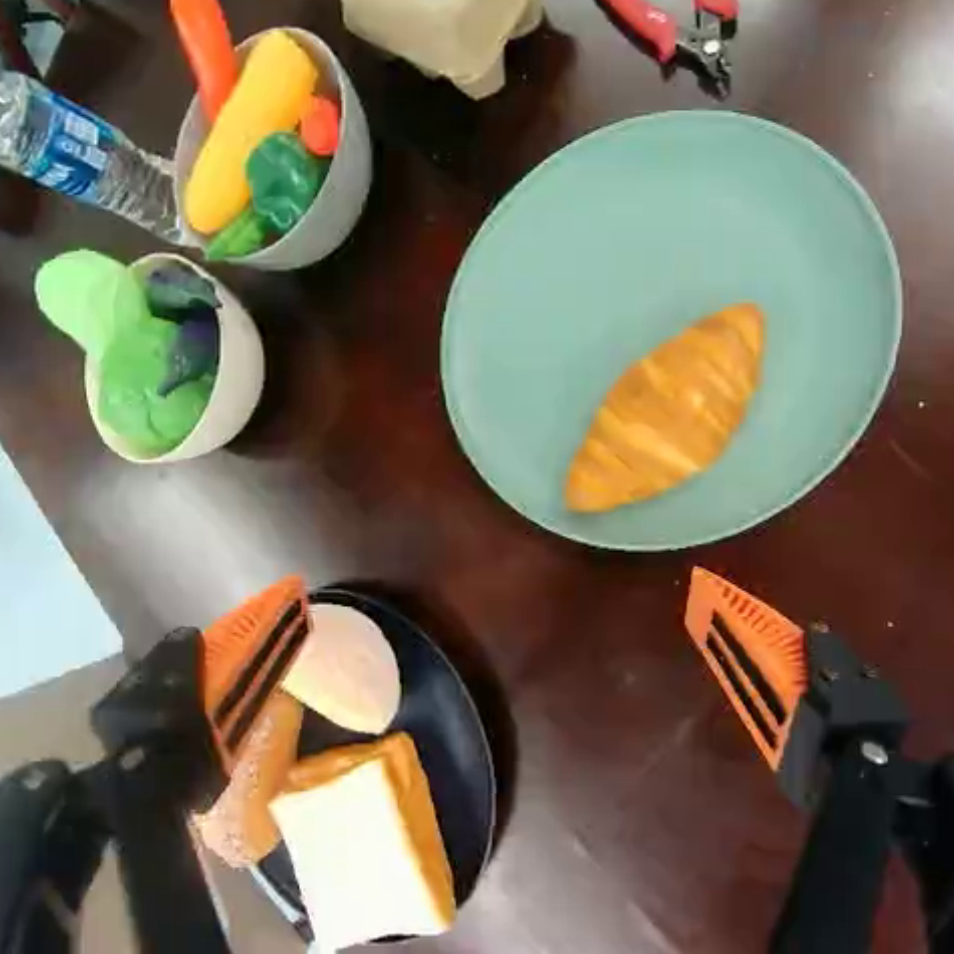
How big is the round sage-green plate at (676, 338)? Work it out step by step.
Real span ≈ 25.6 cm
Edges: (543, 161), (796, 498)
Apparent span = √((796 - 543)² + (498 - 161)²) = 421 px
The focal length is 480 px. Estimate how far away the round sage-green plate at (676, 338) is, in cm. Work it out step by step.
Distance = focal length × real span / apparent span = 480 × 25.6 / 421 = 29.2 cm
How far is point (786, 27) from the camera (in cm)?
26.9
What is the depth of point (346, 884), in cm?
31.6
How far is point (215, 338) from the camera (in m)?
0.350
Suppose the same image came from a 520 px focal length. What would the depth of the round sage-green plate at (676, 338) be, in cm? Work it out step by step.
Distance = focal length × real span / apparent span = 520 × 25.6 / 421 = 31.6 cm
